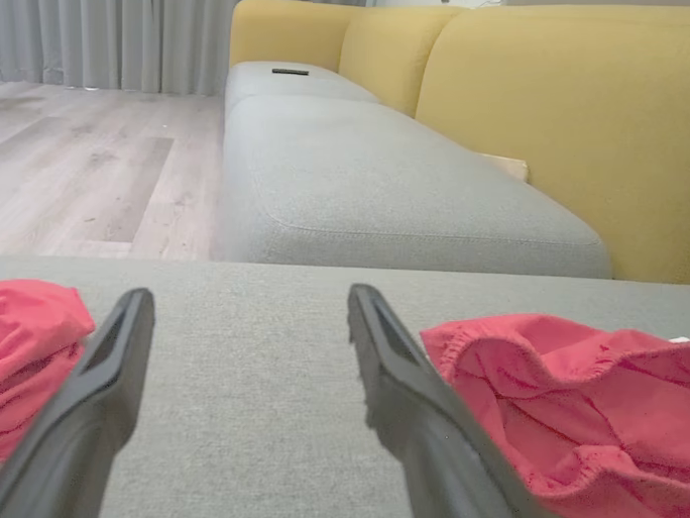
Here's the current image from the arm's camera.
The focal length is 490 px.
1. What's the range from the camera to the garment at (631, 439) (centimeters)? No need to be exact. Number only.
28
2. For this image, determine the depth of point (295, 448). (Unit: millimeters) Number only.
268
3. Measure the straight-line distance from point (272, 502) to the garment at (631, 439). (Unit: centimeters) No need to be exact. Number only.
19
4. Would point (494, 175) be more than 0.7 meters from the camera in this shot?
Yep
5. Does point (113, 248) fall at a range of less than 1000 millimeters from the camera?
Nope
